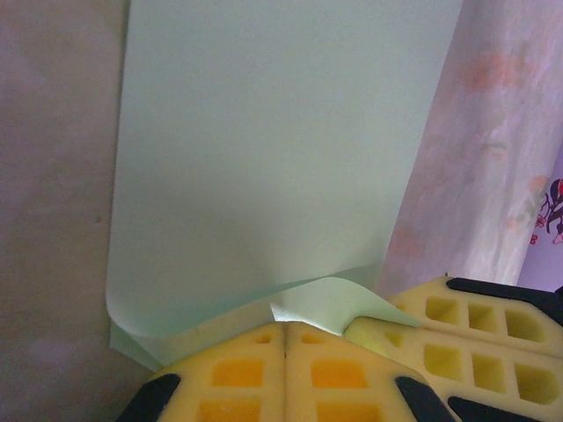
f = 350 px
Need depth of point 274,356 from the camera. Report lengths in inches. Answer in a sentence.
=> The distance from the camera to point 274,356 is 2.8 inches.
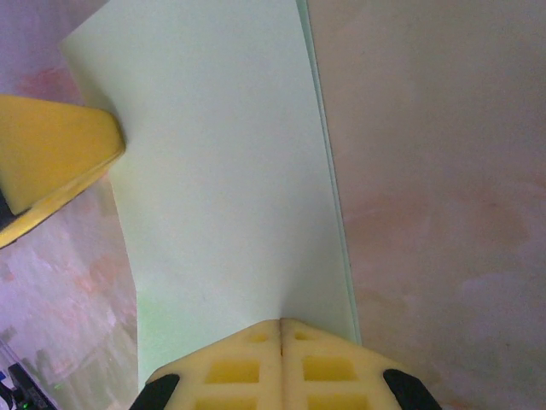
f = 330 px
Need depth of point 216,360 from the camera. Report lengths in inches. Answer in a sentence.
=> The distance from the camera to point 216,360 is 2.8 inches.
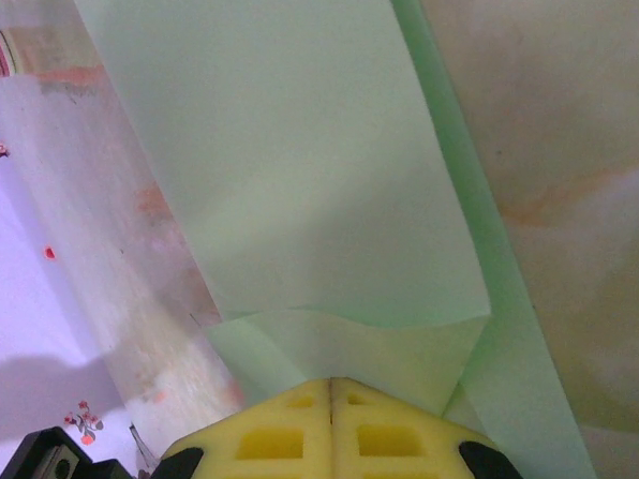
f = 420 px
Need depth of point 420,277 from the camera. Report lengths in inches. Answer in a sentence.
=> The distance from the camera to point 420,277 is 2.4 inches.
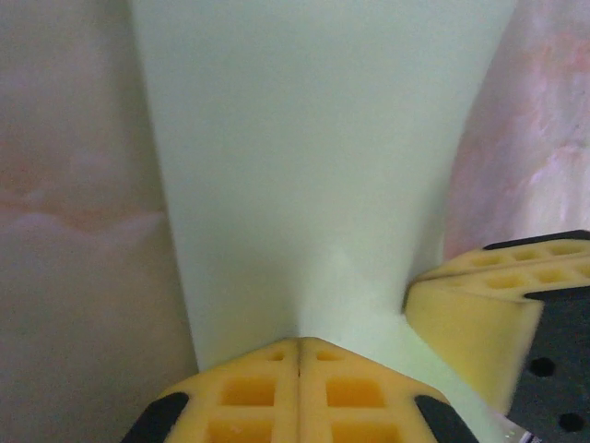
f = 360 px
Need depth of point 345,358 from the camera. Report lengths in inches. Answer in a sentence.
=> The distance from the camera to point 345,358 is 3.1 inches.
